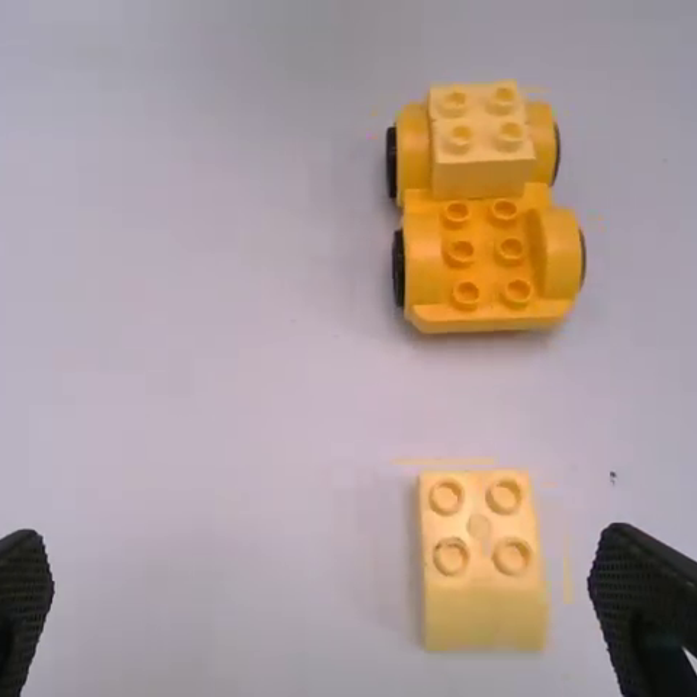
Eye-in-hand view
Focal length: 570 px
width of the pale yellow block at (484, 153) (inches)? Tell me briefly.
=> roughly 1.3in
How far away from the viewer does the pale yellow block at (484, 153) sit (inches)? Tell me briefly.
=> 7.3in.
